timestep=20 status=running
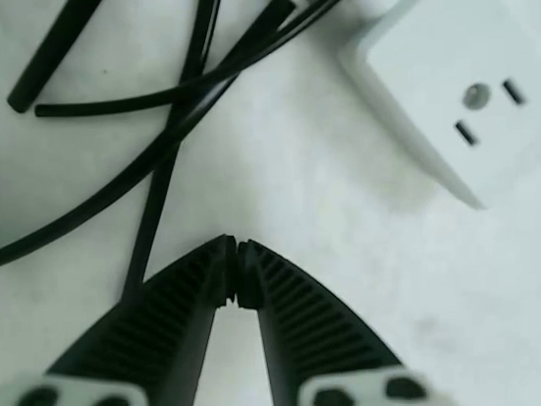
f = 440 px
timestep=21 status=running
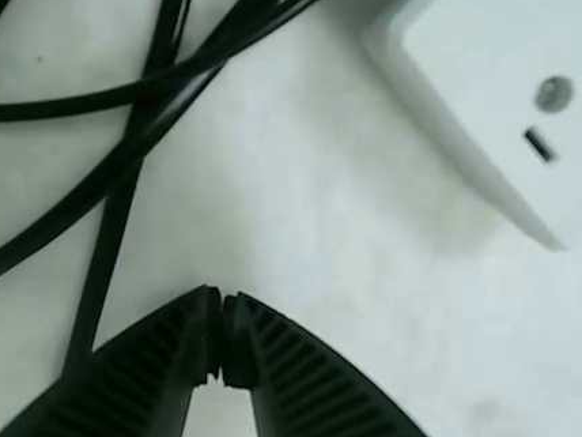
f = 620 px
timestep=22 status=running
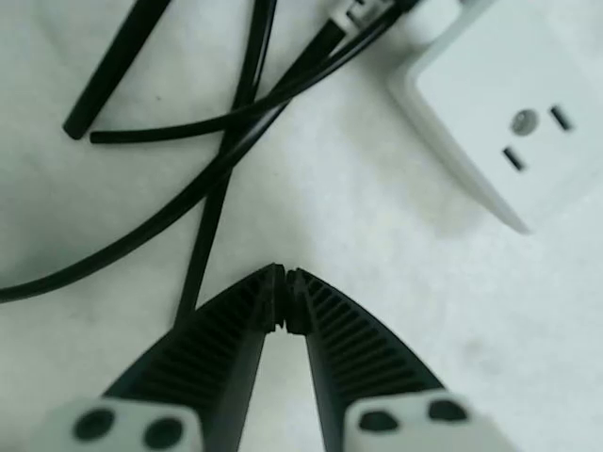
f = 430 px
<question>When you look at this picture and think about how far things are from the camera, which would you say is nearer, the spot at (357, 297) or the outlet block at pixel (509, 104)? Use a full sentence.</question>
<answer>From the camera's viewpoint, the closer of the spot at (357, 297) and the outlet block at pixel (509, 104) is the outlet block at pixel (509, 104).</answer>
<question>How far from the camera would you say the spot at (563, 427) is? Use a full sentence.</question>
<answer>The range from the camera to the spot at (563, 427) is 15.3 centimetres.</answer>
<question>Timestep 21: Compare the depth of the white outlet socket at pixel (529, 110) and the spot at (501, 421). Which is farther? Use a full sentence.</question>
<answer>Out of the white outlet socket at pixel (529, 110) and the spot at (501, 421), the one further from the camera is the spot at (501, 421).</answer>
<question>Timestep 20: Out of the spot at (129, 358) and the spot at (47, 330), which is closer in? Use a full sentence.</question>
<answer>Of the spot at (47, 330) and the spot at (129, 358), the one nearer the lens is the spot at (129, 358).</answer>
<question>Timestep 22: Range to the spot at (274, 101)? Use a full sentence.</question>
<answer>The spot at (274, 101) appears at a camera distance of 10.9 centimetres.</answer>
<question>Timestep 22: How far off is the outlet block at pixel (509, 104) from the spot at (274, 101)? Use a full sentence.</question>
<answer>The straight-line distance between the spot at (274, 101) and the outlet block at pixel (509, 104) is 5.4 centimetres.</answer>
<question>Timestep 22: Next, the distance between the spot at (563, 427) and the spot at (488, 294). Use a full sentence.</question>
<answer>The distance separating the spot at (563, 427) and the spot at (488, 294) is roughly 6.5 centimetres.</answer>
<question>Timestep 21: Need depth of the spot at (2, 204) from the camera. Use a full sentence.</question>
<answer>The distance between the lens and the spot at (2, 204) is 12.4 centimetres.</answer>
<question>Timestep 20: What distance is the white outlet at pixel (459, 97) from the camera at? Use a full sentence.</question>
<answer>The white outlet at pixel (459, 97) lies at roughly 10.0 centimetres from the camera.</answer>
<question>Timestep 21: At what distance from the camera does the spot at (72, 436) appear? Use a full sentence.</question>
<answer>The spot at (72, 436) has a depth from the camera of 8.4 centimetres.</answer>
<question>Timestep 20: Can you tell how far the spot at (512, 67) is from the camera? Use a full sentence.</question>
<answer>The camera sees the spot at (512, 67) at a depth of 9.8 centimetres.</answer>
